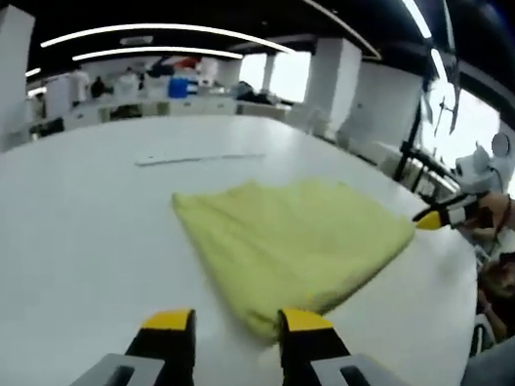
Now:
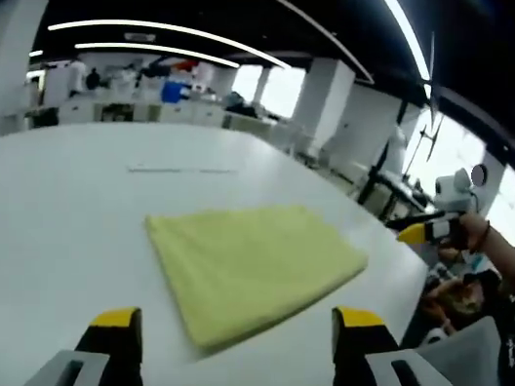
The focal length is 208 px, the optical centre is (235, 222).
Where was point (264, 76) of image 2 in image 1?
[270, 63]
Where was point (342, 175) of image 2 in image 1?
[363, 157]
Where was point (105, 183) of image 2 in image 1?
[106, 183]
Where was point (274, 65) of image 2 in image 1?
[278, 52]
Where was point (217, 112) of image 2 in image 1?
[229, 103]
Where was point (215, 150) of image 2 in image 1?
[235, 135]
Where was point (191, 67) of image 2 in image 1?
[195, 64]
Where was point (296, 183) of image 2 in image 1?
[331, 164]
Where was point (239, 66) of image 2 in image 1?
[243, 57]
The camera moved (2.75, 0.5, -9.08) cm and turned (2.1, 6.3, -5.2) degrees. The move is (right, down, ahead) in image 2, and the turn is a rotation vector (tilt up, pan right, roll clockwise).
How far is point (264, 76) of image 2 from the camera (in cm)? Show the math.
Same point in image 1: (270, 63)
Lens distortion: too large to triangulate
Depth by eye: about 523.4 cm
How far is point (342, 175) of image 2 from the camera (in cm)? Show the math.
Same point in image 1: (363, 157)
Lens distortion: too large to triangulate
Depth by eye: about 452.8 cm
